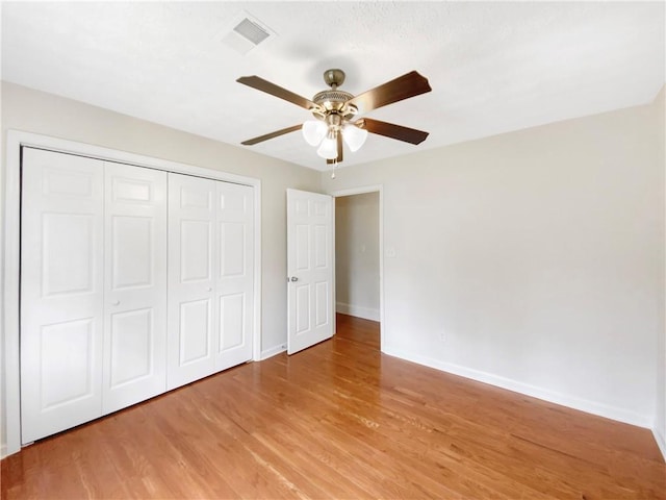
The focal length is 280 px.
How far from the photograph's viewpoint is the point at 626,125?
216cm

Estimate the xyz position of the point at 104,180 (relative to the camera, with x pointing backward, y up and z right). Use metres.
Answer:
(-2.20, 0.53, -1.76)

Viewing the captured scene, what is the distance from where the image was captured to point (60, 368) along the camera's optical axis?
2029 millimetres

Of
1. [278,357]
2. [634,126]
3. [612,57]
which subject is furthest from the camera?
[278,357]

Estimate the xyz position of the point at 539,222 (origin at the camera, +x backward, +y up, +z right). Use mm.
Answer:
(-2494, 241, 1808)

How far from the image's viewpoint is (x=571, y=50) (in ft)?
4.94

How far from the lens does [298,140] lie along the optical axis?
9.13ft

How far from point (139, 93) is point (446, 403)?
3359 millimetres

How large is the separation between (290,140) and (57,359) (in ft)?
8.29

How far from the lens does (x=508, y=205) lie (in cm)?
265

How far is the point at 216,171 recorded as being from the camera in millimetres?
2871

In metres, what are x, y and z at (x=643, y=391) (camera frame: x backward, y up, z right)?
(-2.12, -1.05, 2.31)

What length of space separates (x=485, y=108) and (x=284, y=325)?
10.0 feet

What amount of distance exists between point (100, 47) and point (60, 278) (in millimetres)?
1538

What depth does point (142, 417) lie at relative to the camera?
7.34 ft

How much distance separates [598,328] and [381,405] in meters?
1.85

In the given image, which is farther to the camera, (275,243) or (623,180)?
(275,243)

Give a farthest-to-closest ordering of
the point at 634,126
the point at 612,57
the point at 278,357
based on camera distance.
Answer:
1. the point at 278,357
2. the point at 634,126
3. the point at 612,57

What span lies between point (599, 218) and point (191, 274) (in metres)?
3.53

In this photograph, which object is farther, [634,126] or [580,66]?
[634,126]

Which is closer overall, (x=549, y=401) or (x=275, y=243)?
(x=549, y=401)

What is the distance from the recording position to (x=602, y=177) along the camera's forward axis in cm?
224

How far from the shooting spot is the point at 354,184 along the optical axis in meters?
3.74
